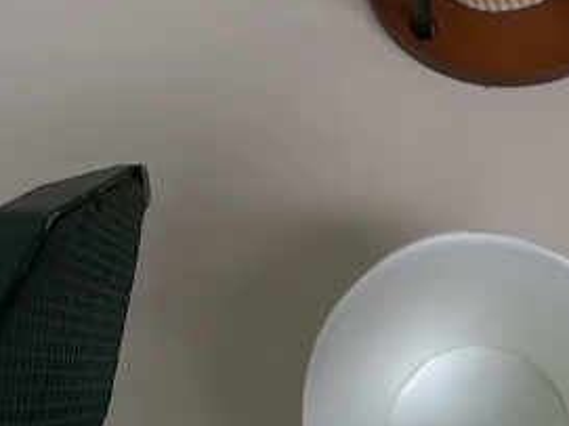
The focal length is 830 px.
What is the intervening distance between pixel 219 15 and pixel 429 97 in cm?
9.0

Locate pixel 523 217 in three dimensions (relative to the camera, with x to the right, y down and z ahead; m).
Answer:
(0.081, 0.001, 0.277)

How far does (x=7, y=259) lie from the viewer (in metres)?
0.073

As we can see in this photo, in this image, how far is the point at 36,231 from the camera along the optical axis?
76mm

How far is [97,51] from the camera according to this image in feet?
1.086

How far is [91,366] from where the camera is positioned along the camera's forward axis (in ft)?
0.287

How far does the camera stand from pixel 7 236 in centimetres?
7.6

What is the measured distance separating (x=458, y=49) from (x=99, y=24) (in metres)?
0.145

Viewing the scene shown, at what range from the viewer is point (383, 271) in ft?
0.655

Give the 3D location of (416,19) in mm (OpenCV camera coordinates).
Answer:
(47, -69, 288)

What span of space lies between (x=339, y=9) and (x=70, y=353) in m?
0.255

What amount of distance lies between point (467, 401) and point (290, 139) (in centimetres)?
11.0

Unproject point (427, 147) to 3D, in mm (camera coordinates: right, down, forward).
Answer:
(51, -23, 292)

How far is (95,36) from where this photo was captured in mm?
334

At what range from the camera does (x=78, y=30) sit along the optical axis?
13.23 inches

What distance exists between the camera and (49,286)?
0.075 metres

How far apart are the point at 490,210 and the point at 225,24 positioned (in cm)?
12.6
